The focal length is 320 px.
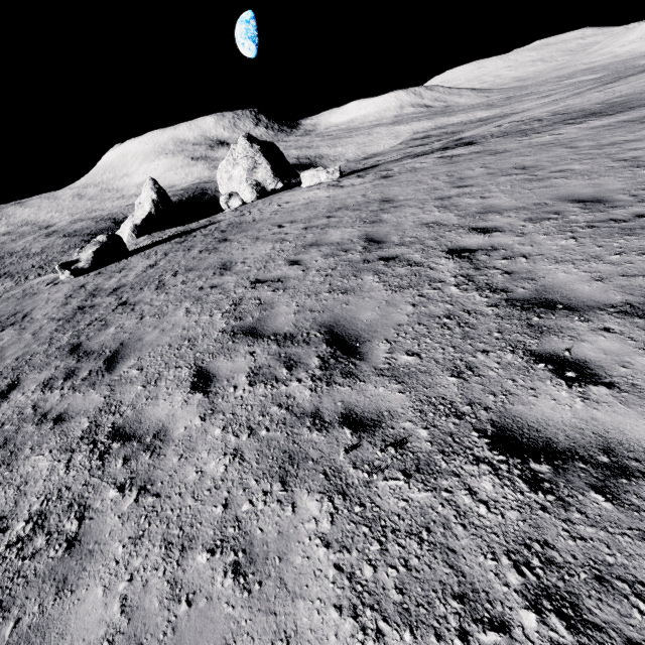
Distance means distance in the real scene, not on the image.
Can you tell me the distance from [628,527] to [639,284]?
3086mm

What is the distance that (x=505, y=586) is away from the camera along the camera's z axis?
182 centimetres

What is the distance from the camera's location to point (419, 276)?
5375mm

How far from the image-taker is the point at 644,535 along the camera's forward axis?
6.08 ft

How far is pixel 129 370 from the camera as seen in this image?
5098mm

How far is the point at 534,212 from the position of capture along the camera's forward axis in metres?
6.43

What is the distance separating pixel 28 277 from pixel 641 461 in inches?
3677

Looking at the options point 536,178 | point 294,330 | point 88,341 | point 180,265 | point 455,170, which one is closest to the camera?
point 294,330

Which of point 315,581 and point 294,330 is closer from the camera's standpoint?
point 315,581

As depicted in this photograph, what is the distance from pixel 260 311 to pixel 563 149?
11214 mm

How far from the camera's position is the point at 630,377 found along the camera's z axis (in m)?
2.74

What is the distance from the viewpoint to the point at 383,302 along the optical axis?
491cm

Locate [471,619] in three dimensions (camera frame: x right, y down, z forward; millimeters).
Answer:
(801, 1599, 1737)

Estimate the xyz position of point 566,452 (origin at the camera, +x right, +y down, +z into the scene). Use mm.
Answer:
(1786, 947, 2357)

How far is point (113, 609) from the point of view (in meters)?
2.20

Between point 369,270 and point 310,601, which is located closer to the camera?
point 310,601

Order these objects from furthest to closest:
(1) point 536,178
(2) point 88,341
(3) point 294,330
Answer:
(1) point 536,178 > (2) point 88,341 > (3) point 294,330

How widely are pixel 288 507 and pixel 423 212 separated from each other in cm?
789

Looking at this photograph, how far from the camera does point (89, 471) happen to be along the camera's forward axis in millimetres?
3389

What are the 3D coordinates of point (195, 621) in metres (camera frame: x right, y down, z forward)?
(-0.80, 1.88, 2.03)

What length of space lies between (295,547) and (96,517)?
1929mm

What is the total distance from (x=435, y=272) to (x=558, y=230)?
2253 millimetres
